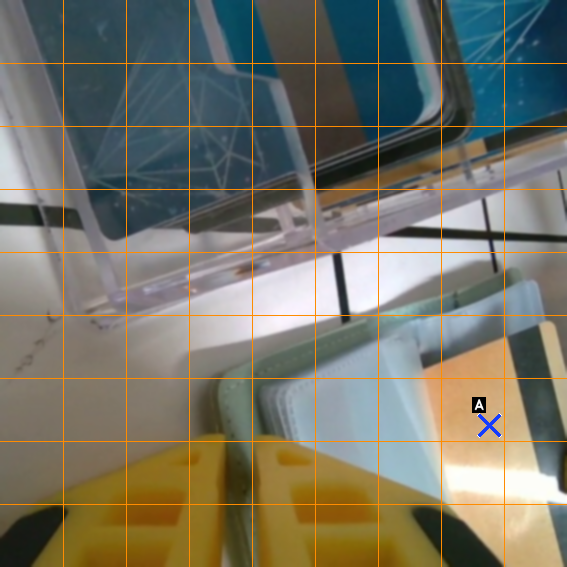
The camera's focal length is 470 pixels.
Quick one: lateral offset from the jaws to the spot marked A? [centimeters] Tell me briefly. Should be 7.4cm to the right.
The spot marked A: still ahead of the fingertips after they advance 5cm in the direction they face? Nope
